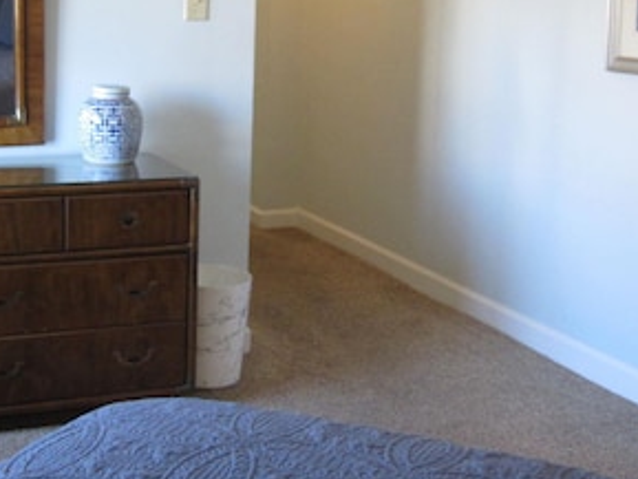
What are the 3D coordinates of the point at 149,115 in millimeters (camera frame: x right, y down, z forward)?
(-559, -406, 3631)

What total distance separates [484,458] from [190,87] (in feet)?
7.60

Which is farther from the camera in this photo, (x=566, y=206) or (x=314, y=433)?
(x=566, y=206)

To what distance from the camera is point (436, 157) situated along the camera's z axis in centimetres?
465

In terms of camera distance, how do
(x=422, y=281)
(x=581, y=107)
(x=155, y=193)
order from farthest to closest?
1. (x=422, y=281)
2. (x=581, y=107)
3. (x=155, y=193)

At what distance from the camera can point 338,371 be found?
150 inches

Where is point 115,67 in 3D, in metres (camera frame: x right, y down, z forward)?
(-0.65, -0.55, 3.54)

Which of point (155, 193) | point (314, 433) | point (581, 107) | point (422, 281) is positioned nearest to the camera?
point (314, 433)

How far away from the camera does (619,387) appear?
12.3ft

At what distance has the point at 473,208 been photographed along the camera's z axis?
14.6 ft

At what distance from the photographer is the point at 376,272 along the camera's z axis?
16.6 feet

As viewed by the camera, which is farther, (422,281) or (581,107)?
(422,281)

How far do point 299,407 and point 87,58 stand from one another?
1.28m

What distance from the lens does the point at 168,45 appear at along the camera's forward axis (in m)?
3.59

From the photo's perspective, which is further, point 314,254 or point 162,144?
point 314,254

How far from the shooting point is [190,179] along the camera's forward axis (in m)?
3.21

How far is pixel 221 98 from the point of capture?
371cm

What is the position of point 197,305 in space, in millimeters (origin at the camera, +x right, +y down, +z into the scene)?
(-371, 201, 3415)

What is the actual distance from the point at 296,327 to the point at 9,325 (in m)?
1.39

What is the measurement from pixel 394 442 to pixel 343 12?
12.5 feet

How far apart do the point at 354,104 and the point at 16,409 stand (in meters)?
2.53

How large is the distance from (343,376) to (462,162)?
3.80 ft

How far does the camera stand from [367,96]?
508 cm
